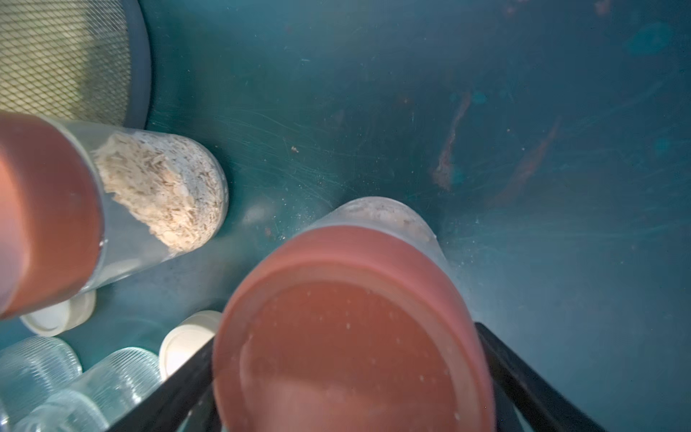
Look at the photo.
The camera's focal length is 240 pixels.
<question>For the jar at (116, 197), give the up-or-down offset from the gripper's boresight in the wrist image. Use mm. Roughly is fine. Reply in plain English.</question>
<answer>I'd say 40 mm up.</answer>
